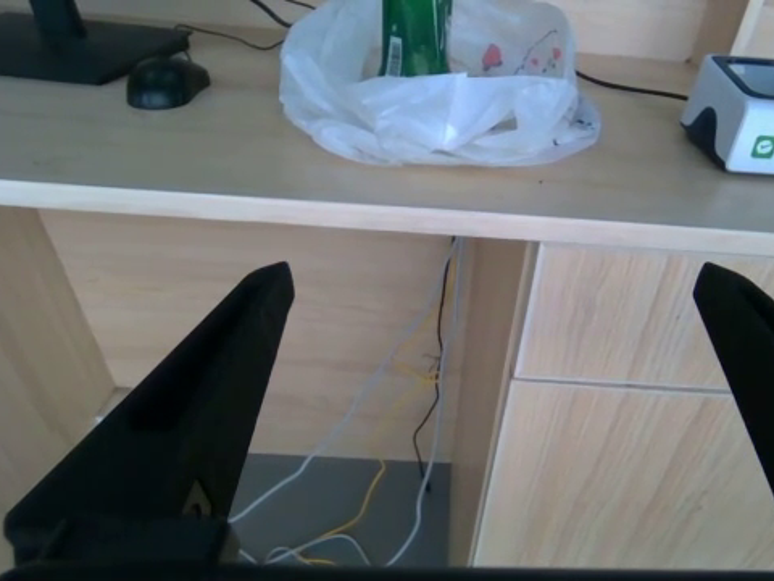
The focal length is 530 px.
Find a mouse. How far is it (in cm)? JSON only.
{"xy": [166, 79], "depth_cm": 42.9}
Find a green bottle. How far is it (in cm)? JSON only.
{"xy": [415, 55], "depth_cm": 42.9}
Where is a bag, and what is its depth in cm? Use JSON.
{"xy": [497, 113], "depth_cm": 30.8}
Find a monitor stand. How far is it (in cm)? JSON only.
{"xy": [42, 45], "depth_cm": 51.6}
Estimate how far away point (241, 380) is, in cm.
9.8
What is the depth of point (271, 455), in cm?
117.8
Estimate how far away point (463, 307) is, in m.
0.880
